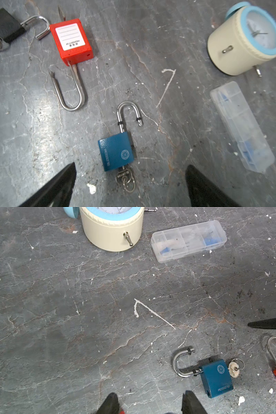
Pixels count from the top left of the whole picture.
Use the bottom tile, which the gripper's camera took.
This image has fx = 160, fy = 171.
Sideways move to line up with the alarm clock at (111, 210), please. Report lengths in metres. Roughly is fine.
0.04 metres to the left
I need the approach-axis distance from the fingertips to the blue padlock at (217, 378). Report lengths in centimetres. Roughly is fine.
9 centimetres
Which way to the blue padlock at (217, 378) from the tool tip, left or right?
right
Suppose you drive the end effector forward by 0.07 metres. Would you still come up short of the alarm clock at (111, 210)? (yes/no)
yes
